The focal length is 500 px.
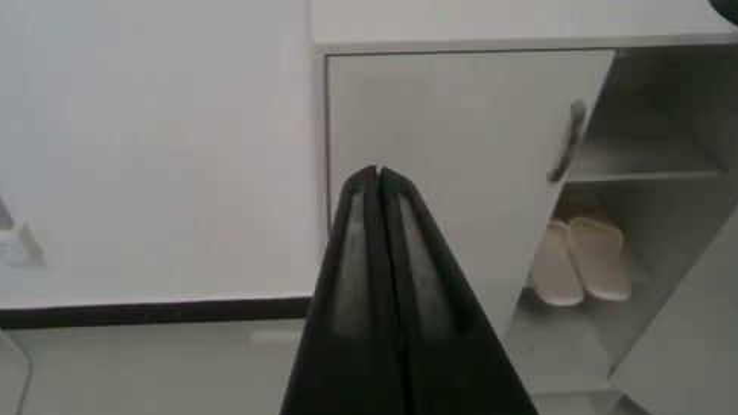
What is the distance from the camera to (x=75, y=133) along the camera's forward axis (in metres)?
0.709

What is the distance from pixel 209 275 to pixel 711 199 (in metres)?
0.803

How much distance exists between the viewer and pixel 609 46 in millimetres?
406

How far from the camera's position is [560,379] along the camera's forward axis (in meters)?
0.860

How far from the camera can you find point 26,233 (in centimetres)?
82.0

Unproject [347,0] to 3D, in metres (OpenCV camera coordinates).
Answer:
(-0.020, -0.181, 0.436)

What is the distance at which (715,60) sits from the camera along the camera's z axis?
0.627 meters

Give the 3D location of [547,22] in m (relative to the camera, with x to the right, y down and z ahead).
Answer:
(0.144, -0.151, 0.415)

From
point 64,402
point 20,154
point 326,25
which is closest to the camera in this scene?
point 326,25

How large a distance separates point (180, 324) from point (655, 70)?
0.962 metres

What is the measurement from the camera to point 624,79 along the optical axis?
749mm

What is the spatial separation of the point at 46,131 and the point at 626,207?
89.3 centimetres

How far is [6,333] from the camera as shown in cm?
99.1

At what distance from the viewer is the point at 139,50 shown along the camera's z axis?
2.094 ft

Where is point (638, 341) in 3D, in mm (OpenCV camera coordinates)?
(396, 198, 764)

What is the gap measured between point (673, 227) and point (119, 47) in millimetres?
780

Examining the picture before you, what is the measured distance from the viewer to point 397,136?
0.432 meters

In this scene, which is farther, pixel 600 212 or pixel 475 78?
pixel 600 212

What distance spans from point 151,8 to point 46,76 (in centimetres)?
18.5

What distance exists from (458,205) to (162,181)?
50.9 centimetres

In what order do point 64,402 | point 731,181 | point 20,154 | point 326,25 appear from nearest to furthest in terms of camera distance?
point 326,25, point 731,181, point 20,154, point 64,402

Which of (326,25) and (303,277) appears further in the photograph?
(303,277)

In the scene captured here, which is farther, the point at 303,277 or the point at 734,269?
the point at 303,277
